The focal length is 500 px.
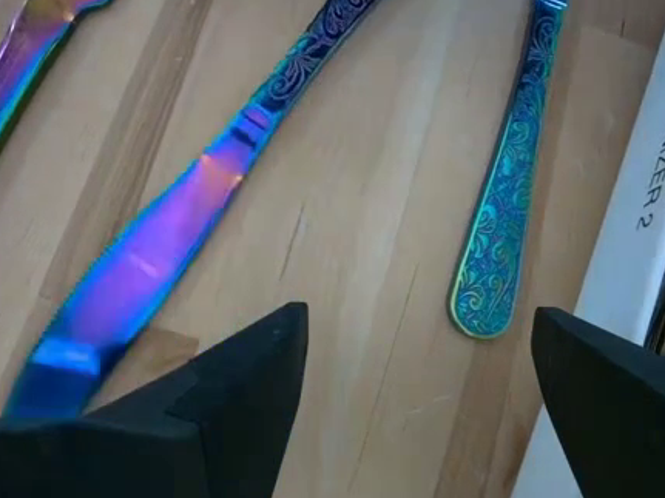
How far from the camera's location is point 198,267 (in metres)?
0.136

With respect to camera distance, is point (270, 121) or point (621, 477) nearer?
point (621, 477)

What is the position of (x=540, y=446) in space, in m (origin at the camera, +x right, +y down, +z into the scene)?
(0.057, 0.054, 0.131)

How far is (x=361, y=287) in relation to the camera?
0.138 meters

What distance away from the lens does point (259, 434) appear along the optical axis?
77 mm

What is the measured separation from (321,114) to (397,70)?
28 millimetres

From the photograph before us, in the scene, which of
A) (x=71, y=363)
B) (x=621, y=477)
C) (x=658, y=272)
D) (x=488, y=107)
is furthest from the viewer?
(x=488, y=107)

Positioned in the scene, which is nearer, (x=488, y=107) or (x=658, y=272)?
(x=658, y=272)

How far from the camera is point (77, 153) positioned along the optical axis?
13.9 cm

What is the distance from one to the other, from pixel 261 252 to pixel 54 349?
2.19 inches

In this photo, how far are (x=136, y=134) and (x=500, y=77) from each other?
4.38 inches

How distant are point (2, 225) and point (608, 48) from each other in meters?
0.191

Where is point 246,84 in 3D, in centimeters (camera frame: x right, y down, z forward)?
(-2.5, -4.8, 14.7)

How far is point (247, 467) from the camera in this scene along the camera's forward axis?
0.240 ft

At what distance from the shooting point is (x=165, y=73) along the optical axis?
0.479 ft

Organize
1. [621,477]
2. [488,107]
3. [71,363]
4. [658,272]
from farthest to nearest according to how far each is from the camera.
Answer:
1. [488,107]
2. [71,363]
3. [658,272]
4. [621,477]

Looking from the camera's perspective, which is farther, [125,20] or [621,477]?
[125,20]

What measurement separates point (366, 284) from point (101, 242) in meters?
0.071

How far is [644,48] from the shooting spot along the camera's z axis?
0.164 m

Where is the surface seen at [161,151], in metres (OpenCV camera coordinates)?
(-0.047, -0.027, 0.141)

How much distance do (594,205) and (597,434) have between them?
0.094m

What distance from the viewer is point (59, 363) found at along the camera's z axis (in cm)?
12.9

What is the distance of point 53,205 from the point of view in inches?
5.36
